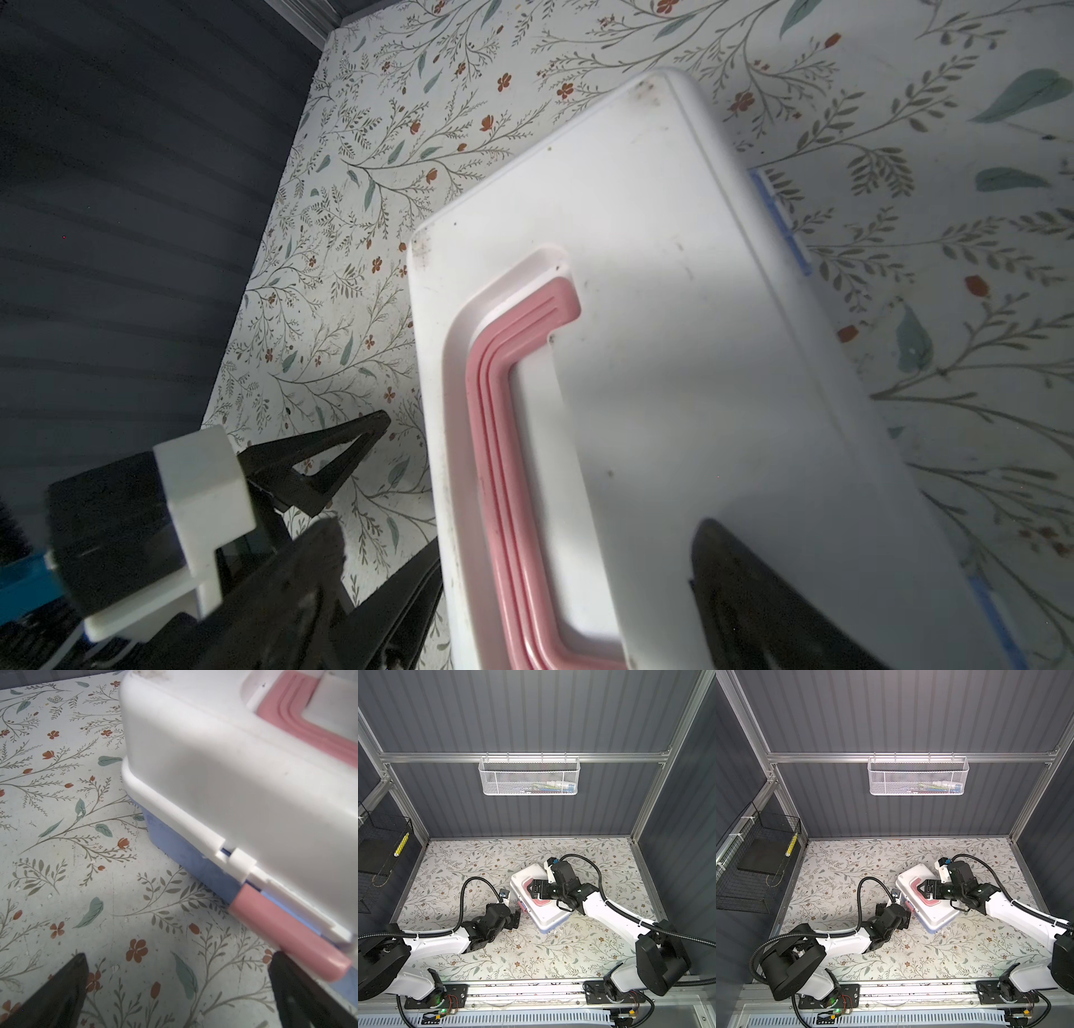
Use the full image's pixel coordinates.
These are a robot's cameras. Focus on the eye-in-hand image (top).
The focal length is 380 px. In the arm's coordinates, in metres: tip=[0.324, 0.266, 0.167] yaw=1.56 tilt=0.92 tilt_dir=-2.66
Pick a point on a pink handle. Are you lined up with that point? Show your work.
Pink handle: at (499, 407)
Where the gripper would land, going straight down: (568, 521)
Gap right in the picture ≈ -0.025 m
Gap up in the picture ≈ 0.036 m
Picture right, in the arm's axes = (cos(yaw), sin(yaw)) = (cos(1.56), sin(1.56)) = (0.011, 1.000)
Picture up, in the arm's axes = (-sin(yaw), cos(yaw)) = (-1.000, 0.011)
Move = gap right × picture right + gap up × picture up = -0.025 × (0.011, 1.000) + 0.036 × (-1.000, 0.011) = (-0.036, -0.025) m
Goal = tip + move = (0.324, 0.266) + (-0.036, -0.025) = (0.288, 0.241) m
Distance to move = √((-0.036)² + (-0.025)²) = 0.044 m
Lined up (within 0.02 m)? 0.044 ≥ 0.02, so no
